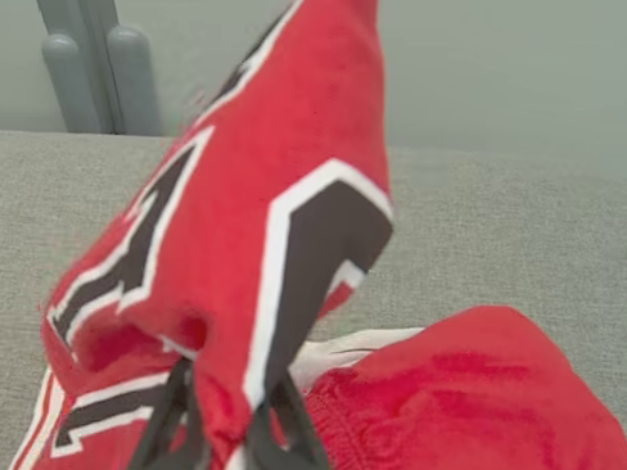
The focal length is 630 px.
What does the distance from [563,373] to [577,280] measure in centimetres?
9.4

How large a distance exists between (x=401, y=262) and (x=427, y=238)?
22mm

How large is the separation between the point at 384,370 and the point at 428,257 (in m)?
0.100

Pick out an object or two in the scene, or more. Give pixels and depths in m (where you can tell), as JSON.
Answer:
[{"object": "garment", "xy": [282, 191]}, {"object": "grey post", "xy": [75, 0], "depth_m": 0.540}]

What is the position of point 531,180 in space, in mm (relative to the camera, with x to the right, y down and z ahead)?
(115, -28, 369)

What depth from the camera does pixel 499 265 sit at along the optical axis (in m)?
0.327

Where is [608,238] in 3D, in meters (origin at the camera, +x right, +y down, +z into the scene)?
(0.148, 0.003, 0.352)

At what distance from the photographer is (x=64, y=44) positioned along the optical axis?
564mm

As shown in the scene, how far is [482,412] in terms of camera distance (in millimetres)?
233

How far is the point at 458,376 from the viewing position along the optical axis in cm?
23.7

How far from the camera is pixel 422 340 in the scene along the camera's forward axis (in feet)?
0.808

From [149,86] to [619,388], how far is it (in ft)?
1.580

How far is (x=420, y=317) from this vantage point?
29.8 centimetres

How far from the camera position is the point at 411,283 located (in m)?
0.310

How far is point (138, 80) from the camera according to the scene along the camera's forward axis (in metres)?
0.602
